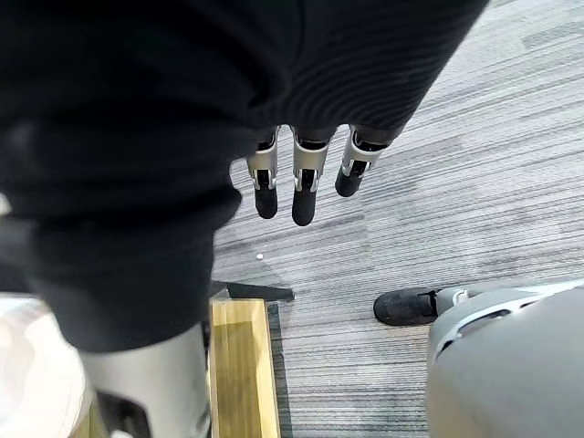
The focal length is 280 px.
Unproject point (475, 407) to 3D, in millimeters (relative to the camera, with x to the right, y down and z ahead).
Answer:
(73, 68, 102)

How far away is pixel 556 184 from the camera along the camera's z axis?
1.500 ft

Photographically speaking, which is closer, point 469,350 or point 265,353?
point 469,350

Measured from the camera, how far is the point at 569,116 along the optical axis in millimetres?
467

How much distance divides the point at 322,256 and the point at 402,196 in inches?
7.84

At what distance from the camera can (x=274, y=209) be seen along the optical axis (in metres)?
0.179

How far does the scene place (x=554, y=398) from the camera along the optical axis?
7.9cm

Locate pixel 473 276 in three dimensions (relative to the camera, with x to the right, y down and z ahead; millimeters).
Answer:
(328, 81, 474)

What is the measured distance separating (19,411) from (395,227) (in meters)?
0.543

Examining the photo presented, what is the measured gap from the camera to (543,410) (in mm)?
79

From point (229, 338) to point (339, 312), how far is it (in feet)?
0.710

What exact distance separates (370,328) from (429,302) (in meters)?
0.115

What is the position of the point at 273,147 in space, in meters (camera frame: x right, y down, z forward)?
(-0.005, -0.036, 0.122)

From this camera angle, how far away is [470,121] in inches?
20.66

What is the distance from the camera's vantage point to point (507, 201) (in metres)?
0.478

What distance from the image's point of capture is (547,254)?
44.3 cm

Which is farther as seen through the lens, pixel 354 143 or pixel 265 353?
pixel 265 353

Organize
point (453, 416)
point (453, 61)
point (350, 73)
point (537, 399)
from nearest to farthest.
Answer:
point (350, 73)
point (537, 399)
point (453, 416)
point (453, 61)

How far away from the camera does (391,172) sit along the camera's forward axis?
559 millimetres

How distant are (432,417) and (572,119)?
612 mm

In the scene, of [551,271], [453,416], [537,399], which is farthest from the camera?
[551,271]

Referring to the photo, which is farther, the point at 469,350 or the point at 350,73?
the point at 469,350
